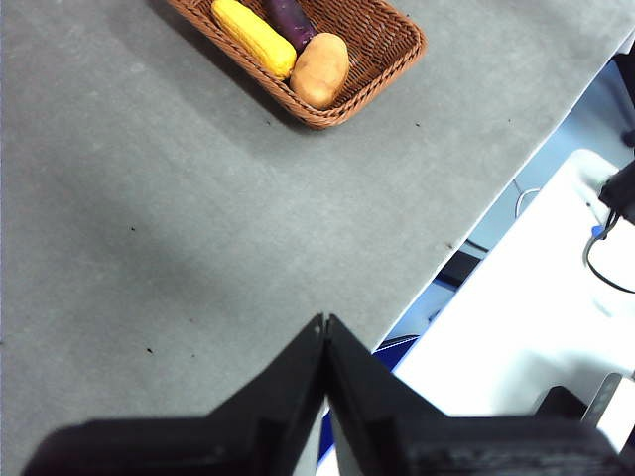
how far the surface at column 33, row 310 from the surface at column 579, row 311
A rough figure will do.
approx 53 centimeters
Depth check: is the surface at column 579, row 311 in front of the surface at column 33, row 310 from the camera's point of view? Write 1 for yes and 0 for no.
0
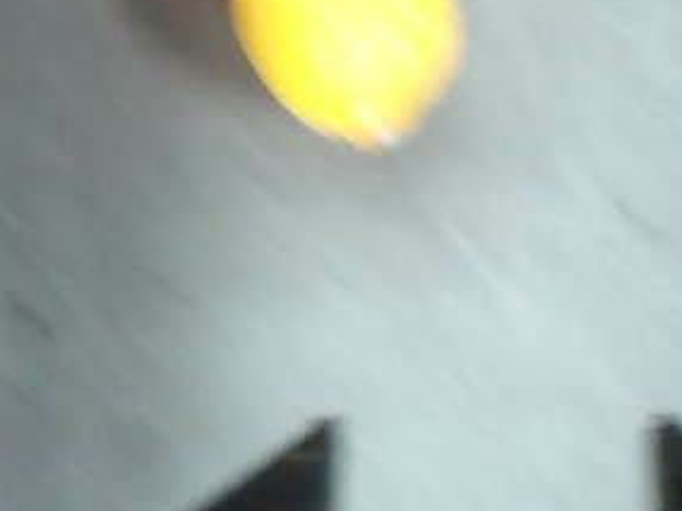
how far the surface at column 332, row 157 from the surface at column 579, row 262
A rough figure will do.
approx 7 centimeters
